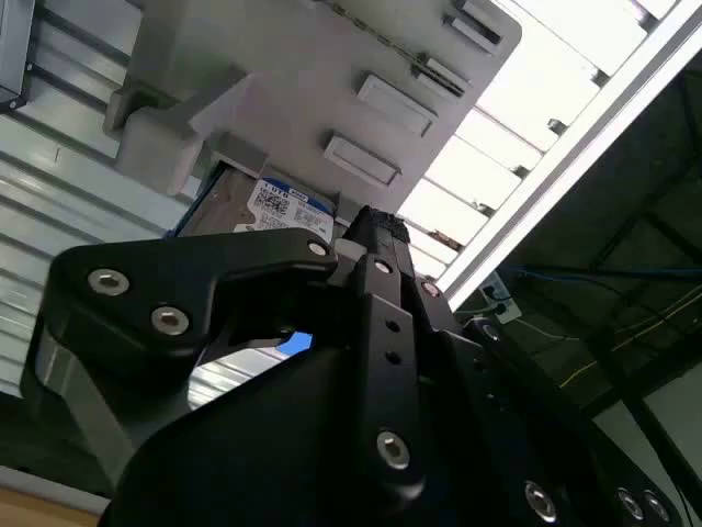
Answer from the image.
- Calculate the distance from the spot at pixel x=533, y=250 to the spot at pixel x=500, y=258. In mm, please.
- I get 1010mm.
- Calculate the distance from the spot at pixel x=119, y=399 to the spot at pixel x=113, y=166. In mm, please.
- I get 328mm.
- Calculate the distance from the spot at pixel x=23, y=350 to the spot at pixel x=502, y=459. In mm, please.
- I get 531mm.
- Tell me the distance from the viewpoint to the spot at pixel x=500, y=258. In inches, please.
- Close to 14.9in.
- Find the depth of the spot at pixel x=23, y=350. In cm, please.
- The camera is 45.1cm from the spot at pixel x=23, y=350.
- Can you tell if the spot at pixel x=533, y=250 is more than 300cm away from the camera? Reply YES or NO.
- NO
